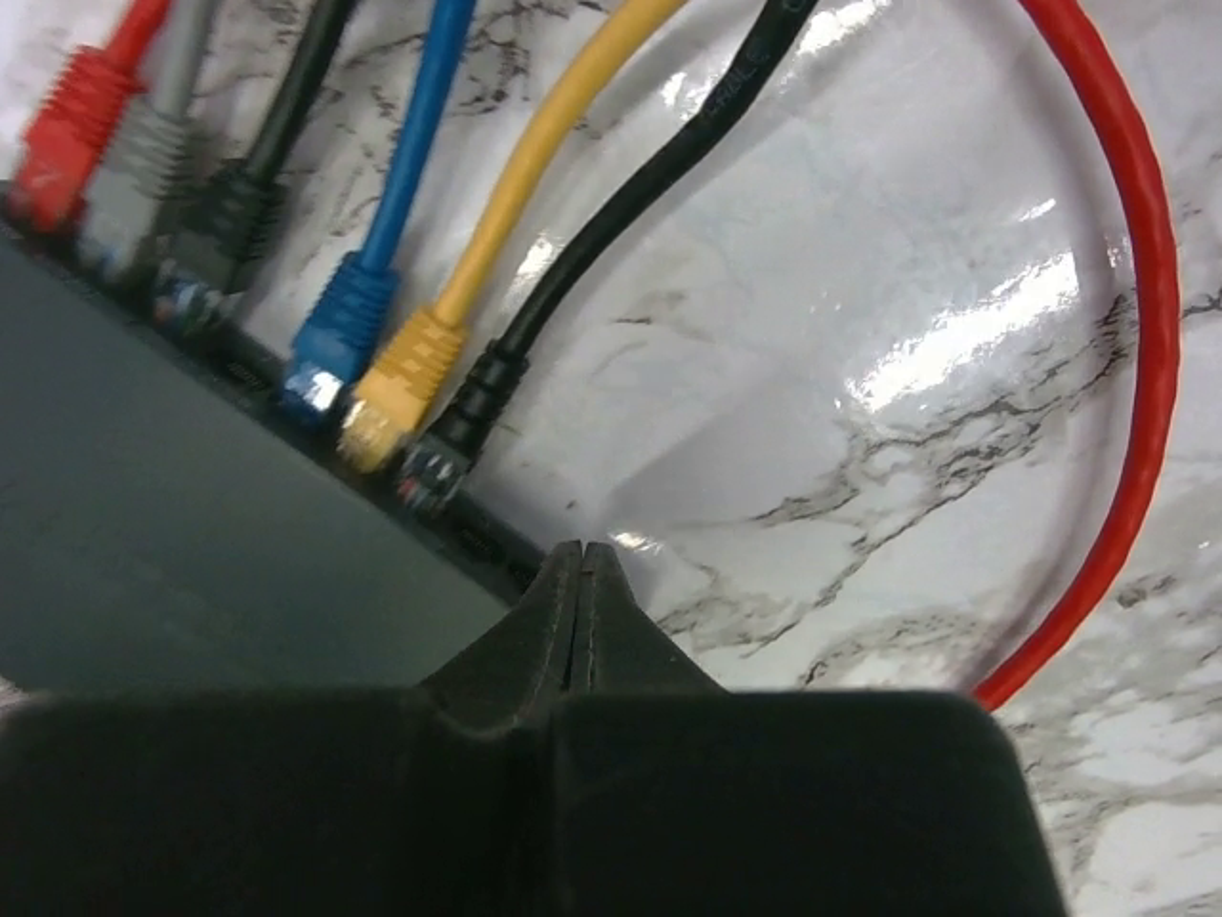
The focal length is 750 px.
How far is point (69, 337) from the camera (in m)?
0.137
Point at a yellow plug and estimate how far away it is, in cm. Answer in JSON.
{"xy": [392, 400], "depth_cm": 14.1}
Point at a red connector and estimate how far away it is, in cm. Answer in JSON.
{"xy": [69, 132], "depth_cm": 13.4}
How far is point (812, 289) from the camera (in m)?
0.141
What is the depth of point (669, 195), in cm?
13.8
